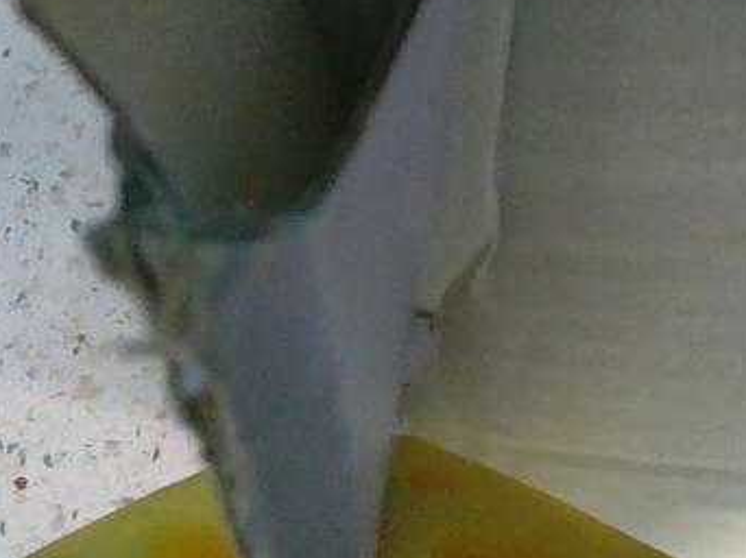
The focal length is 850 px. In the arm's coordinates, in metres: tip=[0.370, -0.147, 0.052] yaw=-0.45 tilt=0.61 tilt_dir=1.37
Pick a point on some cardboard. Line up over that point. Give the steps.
Cardboard: pixel (629, 99)
Where the gripper would land: (399, 421)
Offset right in the image ~ 0.036 m
Offset up in the image ~ 0.048 m
Image right, in the arm's axes = (cos(yaw), sin(yaw)) = (cos(-0.45), sin(-0.45)) = (0.900, -0.435)
Image up, in the arm's axes = (-sin(yaw), cos(yaw)) = (0.435, 0.900)
Move = offset right * image right + offset up * image up = 0.036 * (0.900, -0.435) + 0.048 * (0.435, 0.900) = (0.053, 0.028) m
New position = tip + move = (0.370, -0.147) + (0.053, 0.028) = (0.423, -0.119) m
Distance to move = sqrt(0.053**2 + 0.028**2) = 0.060 m
Lined up already (within 0.02 m)? 0.060 >= 0.02, so no
